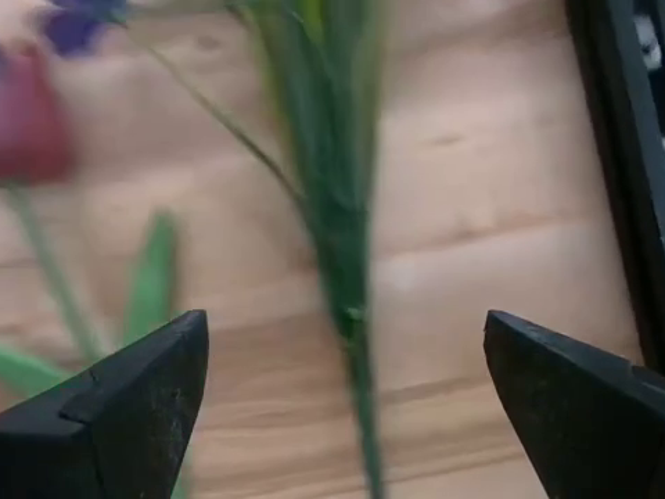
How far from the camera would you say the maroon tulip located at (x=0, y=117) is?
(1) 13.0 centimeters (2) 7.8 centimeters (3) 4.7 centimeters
(1)
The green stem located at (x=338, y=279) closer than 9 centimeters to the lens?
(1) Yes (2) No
(2)
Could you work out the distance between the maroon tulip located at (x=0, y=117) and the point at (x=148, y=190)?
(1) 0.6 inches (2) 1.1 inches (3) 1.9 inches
(3)
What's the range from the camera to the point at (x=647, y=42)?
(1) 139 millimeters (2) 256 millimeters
(1)
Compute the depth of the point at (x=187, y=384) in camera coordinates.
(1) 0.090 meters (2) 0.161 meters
(1)
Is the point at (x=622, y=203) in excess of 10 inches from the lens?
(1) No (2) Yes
(1)
